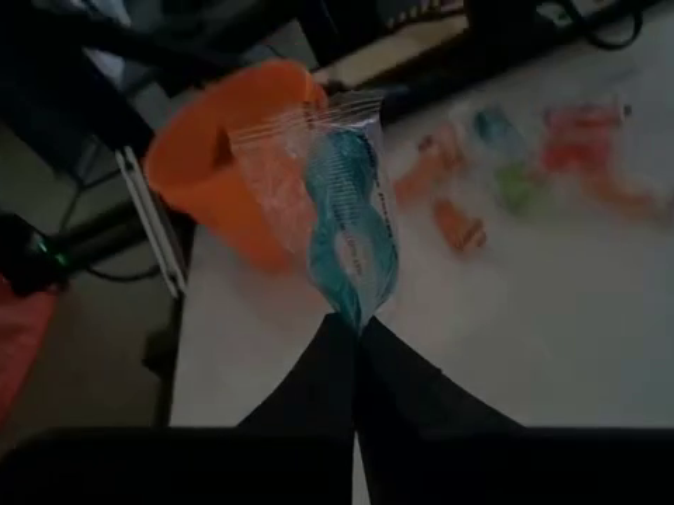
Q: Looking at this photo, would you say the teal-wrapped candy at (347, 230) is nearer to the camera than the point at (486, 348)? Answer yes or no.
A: Yes.
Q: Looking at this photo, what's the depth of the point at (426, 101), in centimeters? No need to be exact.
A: About 44 cm.
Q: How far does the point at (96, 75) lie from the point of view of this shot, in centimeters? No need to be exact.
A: About 38 cm.
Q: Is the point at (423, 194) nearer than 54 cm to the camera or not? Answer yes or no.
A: Yes.
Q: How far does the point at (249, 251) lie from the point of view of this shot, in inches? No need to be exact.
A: About 14 in.
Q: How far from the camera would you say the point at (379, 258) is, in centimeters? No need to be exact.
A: About 11 cm.
